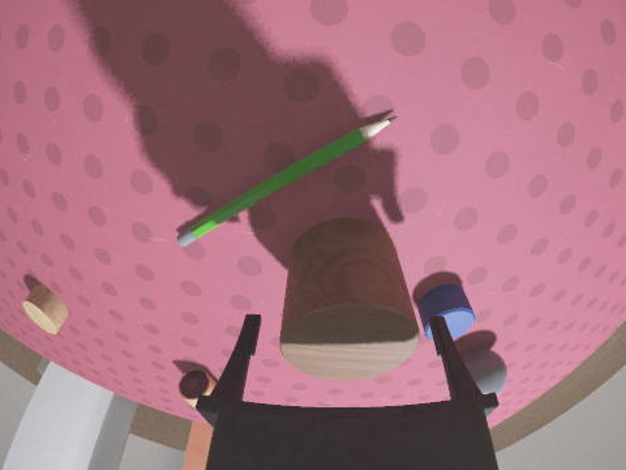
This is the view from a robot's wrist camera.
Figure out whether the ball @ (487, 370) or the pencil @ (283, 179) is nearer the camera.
Looks like the pencil.

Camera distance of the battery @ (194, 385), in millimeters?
About 231 millimeters.

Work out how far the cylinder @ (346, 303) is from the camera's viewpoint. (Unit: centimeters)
Roughly 10.3 centimeters from the viewpoint.

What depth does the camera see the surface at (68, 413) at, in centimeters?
95.4 centimeters or so.

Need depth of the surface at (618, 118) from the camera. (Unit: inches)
Around 4.0 inches.

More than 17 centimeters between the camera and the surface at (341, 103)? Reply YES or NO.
NO.

